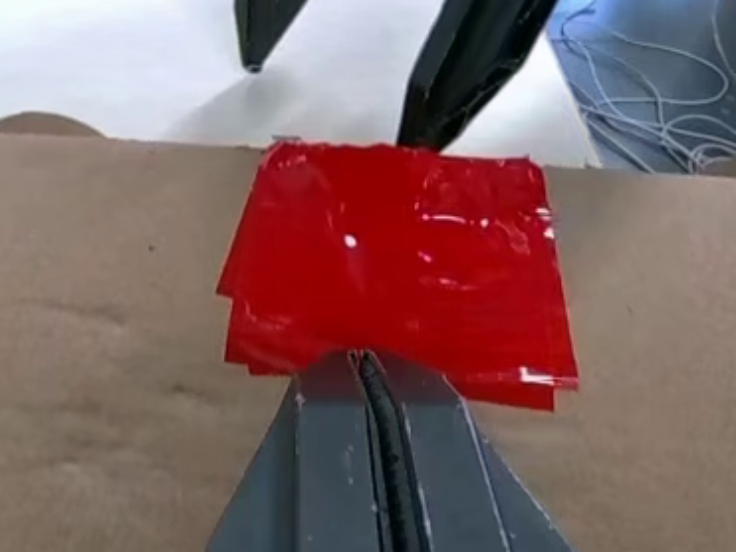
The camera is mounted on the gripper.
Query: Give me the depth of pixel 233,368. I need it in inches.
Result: approximately 4.4 inches
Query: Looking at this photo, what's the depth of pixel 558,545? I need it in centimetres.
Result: approximately 6.6 centimetres
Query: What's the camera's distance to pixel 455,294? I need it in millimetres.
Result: approximately 121 millimetres
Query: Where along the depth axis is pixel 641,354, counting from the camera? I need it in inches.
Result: approximately 4.7 inches
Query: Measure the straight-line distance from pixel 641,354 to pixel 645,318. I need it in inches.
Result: approximately 0.3 inches
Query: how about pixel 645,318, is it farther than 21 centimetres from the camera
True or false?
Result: false
